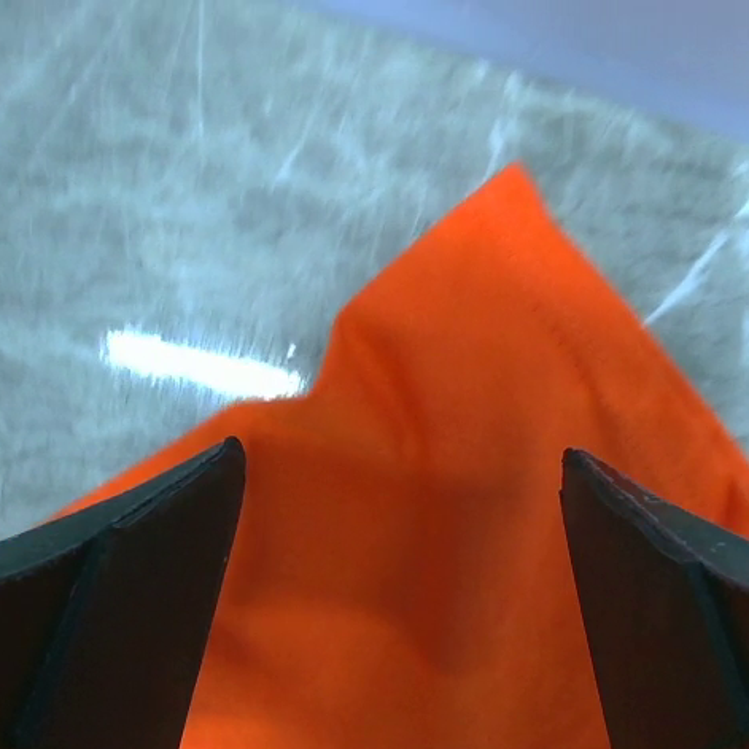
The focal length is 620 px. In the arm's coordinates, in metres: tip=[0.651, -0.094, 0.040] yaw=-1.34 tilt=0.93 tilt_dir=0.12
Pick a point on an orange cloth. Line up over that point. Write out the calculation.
Orange cloth: pixel (398, 619)
Going straight down, the gripper lands at: (395, 455)
Gap right in the picture ≈ 0.001 m
Gap up in the picture ≈ -0.044 m
Picture right, in the arm's axes = (cos(yaw), sin(yaw)) = (cos(-1.34), sin(-1.34)) = (0.229, -0.973)
Picture up, in the arm's axes = (-sin(yaw), cos(yaw)) = (0.973, 0.229)
Move = gap right × picture right + gap up × picture up = 0.001 × (0.229, -0.973) + (-0.044) × (0.973, 0.229) = (-0.043, -0.011) m
Goal = tip + move = (0.651, -0.094) + (-0.043, -0.011) = (0.608, -0.105) m
Distance to move = √((-0.043)² + (-0.011)²) = 0.044 m
Lined up before moving (within 0.02 m)? 0.044 ≥ 0.02, so no
